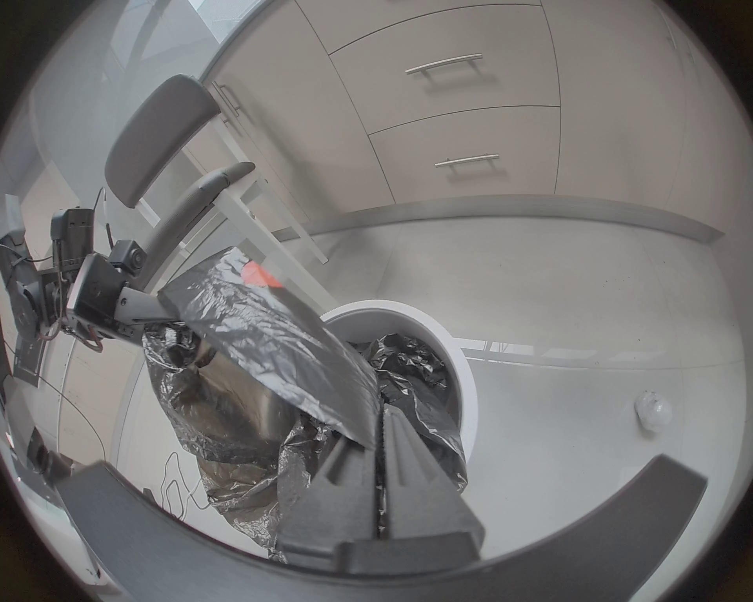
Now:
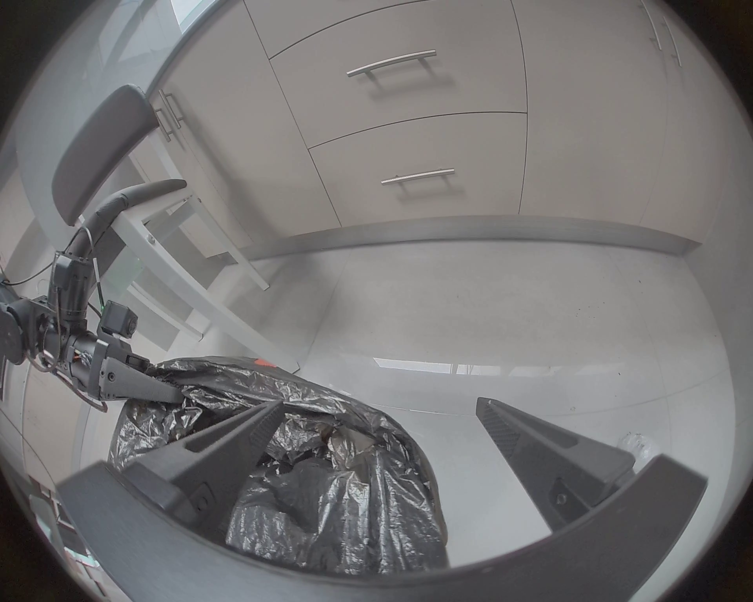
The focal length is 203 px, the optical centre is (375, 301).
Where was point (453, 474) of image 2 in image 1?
[495, 410]
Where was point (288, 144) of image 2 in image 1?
[349, 131]
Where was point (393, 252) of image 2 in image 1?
[442, 227]
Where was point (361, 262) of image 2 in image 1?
[412, 235]
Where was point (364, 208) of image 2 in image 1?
[418, 187]
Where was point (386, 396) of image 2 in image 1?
hidden
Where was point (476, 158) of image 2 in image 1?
[517, 145]
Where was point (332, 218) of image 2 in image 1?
[388, 196]
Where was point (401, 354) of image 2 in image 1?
[452, 312]
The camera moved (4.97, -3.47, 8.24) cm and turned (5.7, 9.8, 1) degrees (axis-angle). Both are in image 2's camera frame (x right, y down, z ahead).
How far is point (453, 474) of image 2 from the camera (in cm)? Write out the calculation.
In image 1: (495, 410)
Lens distortion: too large to triangulate
Estimated depth ≈ 23.9 cm
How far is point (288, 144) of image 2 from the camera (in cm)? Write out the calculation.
In image 1: (349, 131)
Lens distortion: too large to triangulate
Estimated depth ≈ 37.2 cm
